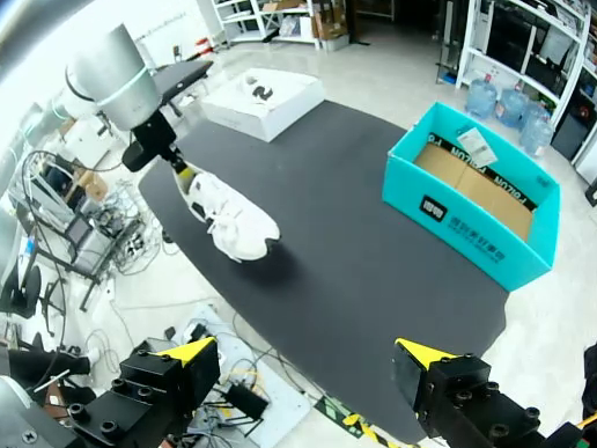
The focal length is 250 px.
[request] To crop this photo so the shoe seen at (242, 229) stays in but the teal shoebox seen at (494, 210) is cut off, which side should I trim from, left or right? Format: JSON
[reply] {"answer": "right"}
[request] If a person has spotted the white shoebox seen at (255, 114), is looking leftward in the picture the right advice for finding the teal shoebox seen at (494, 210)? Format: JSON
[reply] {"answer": "no"}
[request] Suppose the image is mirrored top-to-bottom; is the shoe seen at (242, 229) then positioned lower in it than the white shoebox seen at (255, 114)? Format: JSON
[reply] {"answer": "no"}
